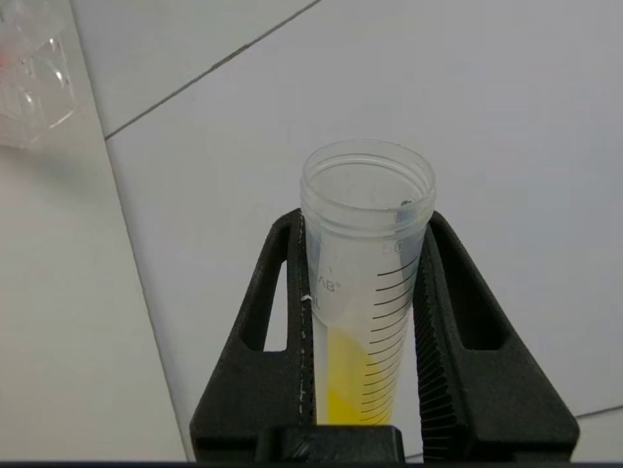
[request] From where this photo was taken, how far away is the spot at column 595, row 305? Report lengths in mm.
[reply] Its depth is about 290 mm.
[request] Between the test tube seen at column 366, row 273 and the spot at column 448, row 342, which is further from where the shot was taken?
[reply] Farther: the test tube seen at column 366, row 273
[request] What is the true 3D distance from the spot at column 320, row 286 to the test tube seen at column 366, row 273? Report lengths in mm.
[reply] About 15 mm.
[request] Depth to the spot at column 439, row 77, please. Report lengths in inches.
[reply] 13.6 in or so.
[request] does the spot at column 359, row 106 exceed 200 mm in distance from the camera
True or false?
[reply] True
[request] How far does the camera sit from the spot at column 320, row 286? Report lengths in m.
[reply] 0.116 m, roughly.
